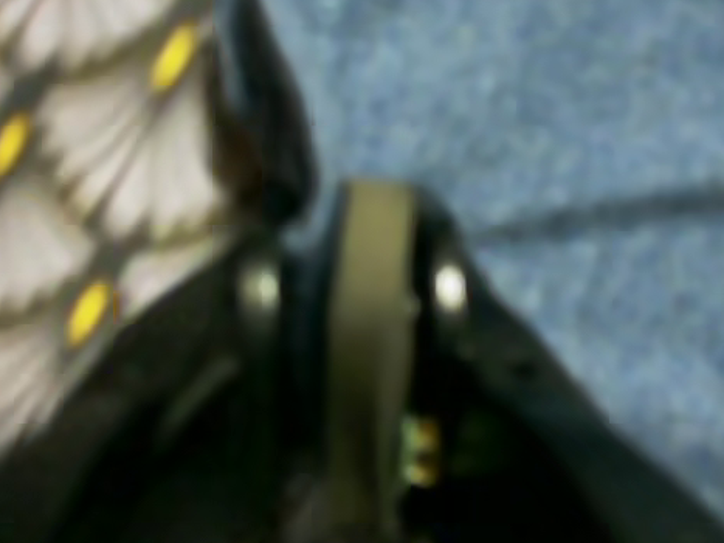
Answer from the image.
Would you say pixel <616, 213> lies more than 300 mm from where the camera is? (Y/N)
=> N.
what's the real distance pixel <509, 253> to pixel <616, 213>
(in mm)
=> Approx. 15 mm.
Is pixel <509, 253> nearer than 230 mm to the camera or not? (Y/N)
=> Y.
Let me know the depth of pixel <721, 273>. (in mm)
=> Approx. 114 mm.
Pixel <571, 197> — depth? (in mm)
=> Approx. 114 mm.
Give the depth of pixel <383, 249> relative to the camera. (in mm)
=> Approx. 98 mm.
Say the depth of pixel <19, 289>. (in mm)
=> Approx. 117 mm.
